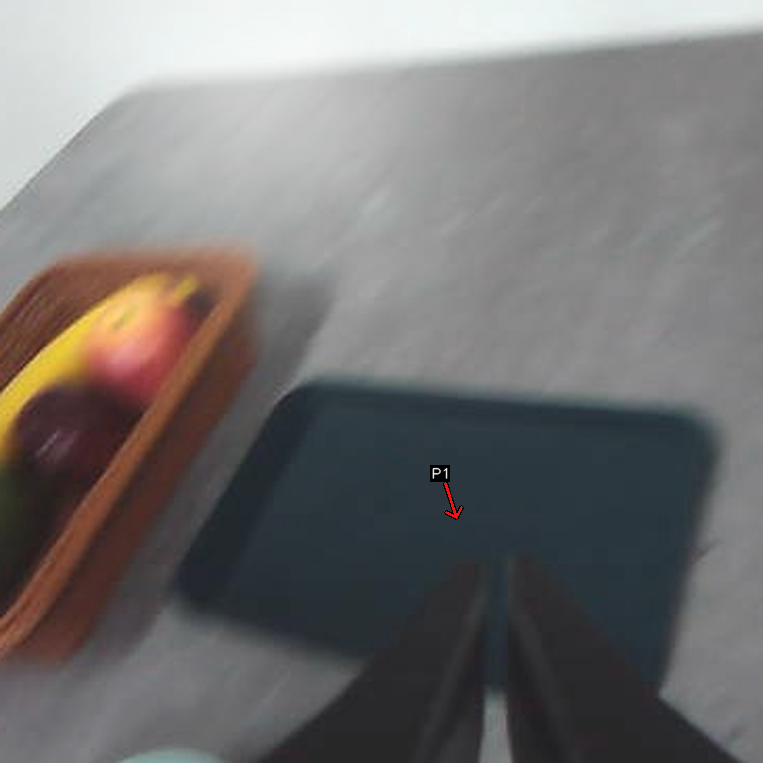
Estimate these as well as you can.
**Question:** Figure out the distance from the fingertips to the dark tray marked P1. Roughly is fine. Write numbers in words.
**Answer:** Three hundred fifty-seven millimetres.

